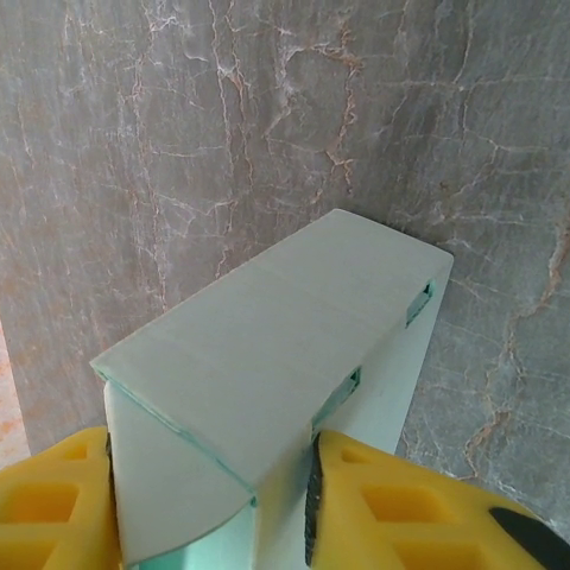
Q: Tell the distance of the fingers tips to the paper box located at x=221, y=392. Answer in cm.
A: 1.7
